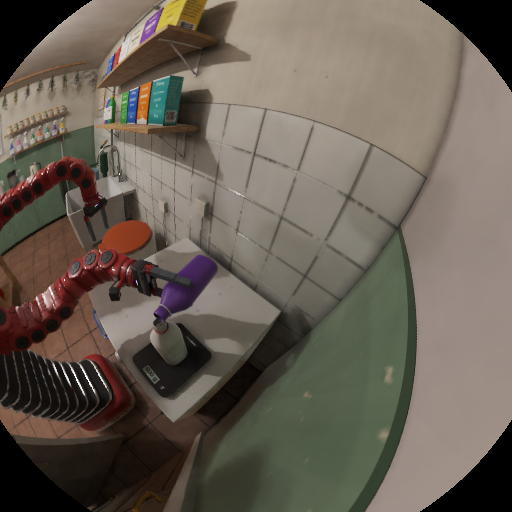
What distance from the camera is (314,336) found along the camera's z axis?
555 mm

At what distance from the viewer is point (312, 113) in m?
0.345

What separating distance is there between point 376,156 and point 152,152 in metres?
1.082

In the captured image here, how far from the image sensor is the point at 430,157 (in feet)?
0.743

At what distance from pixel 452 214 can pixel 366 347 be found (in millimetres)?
208

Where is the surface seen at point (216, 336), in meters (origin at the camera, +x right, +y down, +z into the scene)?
(-0.135, 0.275, 0.574)

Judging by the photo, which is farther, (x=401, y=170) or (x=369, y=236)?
(x=369, y=236)

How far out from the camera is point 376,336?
0.615ft

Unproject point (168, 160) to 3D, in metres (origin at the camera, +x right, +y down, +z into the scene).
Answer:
(-0.442, -0.482, 0.765)

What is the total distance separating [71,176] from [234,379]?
1.499m

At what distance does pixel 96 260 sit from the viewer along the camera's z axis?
0.339 meters

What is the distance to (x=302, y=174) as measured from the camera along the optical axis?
1.462 feet

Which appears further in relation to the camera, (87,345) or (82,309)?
(82,309)

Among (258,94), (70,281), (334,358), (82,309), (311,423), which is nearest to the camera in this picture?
(311,423)

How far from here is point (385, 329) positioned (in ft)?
0.579

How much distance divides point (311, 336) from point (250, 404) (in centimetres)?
37.4

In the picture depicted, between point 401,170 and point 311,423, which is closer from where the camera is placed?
point 311,423

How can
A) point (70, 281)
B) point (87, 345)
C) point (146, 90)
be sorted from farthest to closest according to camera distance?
point (87, 345) > point (146, 90) > point (70, 281)

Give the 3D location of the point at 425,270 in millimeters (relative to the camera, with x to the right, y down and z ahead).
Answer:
(206, 18, 155)

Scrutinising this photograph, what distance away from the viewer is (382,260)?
356 millimetres

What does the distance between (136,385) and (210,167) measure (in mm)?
1473

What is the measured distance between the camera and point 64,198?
1.861 m

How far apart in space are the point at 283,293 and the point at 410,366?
1.975ft
